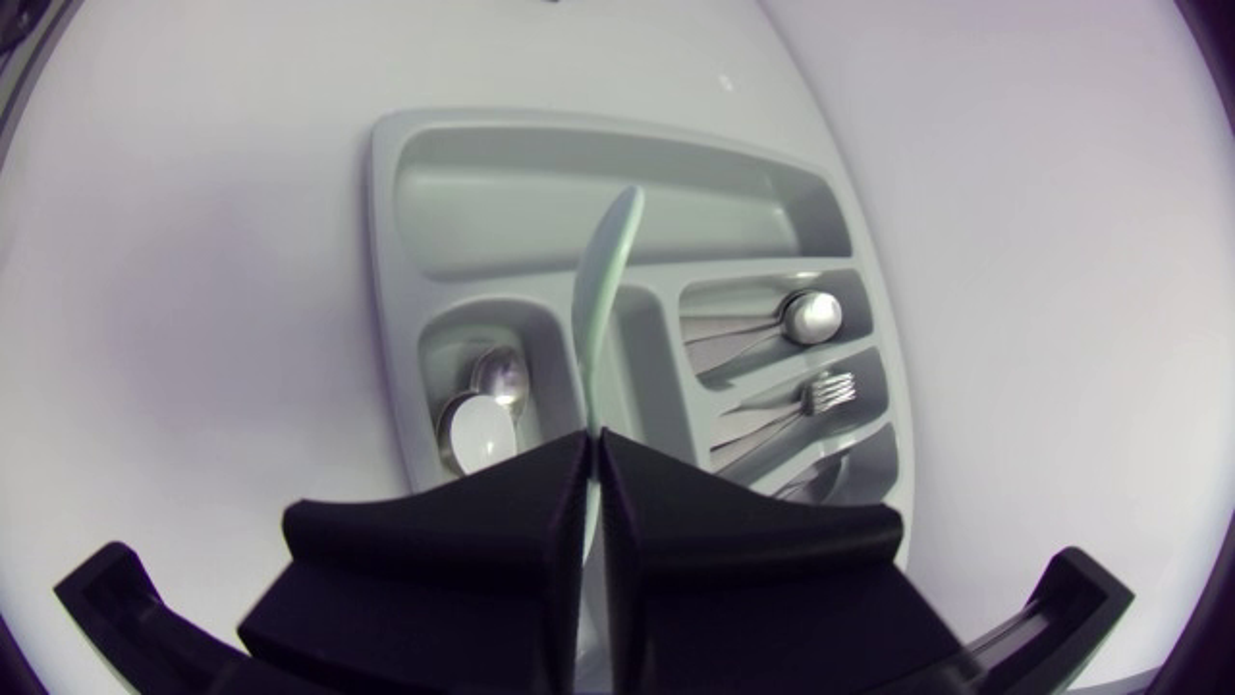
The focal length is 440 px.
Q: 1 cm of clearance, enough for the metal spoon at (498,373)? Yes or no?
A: No.
